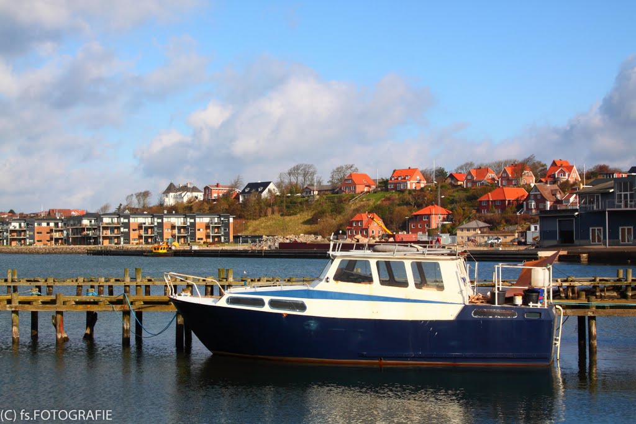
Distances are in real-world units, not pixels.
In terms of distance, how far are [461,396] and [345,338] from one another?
368cm

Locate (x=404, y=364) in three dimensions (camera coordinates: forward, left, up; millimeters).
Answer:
(19141, -2569, -4531)

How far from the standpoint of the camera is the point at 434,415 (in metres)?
16.4

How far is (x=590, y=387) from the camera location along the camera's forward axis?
1883 centimetres

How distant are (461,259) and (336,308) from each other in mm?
4170

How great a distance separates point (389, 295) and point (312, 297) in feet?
7.45

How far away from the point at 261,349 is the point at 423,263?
566cm

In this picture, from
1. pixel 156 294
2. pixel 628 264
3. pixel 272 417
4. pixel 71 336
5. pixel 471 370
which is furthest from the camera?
pixel 628 264

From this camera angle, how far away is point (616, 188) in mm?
77125

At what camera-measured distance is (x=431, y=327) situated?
18781 millimetres

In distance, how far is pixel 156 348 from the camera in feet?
77.5

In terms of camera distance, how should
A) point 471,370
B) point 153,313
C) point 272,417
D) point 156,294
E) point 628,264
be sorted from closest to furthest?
point 272,417
point 471,370
point 153,313
point 156,294
point 628,264

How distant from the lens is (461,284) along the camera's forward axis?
62.5 feet

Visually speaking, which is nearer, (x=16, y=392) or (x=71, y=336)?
(x=16, y=392)

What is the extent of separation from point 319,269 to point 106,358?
4822 cm

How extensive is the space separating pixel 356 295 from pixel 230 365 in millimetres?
4852

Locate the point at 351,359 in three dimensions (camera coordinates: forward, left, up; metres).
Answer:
(19.28, -1.01, -4.40)

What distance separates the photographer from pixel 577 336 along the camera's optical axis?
85.0 ft

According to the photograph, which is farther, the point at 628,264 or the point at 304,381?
the point at 628,264

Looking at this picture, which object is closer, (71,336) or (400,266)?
(400,266)

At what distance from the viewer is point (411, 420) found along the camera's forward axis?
52.7 feet

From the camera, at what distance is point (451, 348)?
18844mm

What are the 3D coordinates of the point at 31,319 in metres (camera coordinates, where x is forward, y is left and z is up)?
(24.41, 10.82, -4.06)
